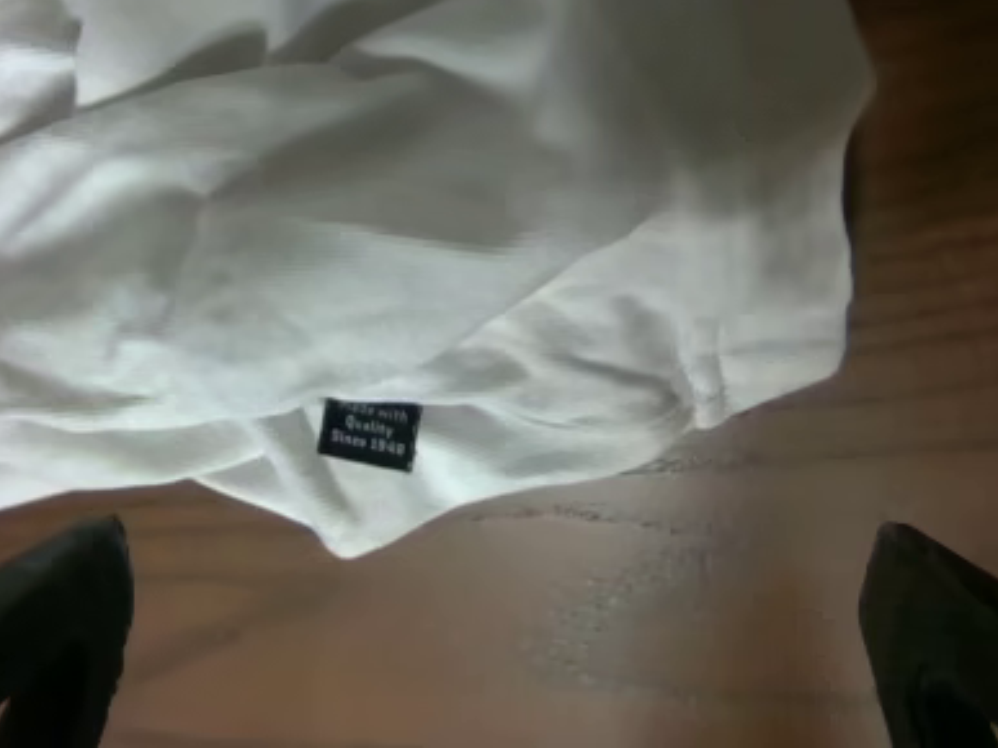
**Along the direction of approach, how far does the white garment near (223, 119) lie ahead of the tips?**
3.6 cm.

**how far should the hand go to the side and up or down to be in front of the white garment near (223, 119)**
Left 3.6 cm, up 4.5 cm.

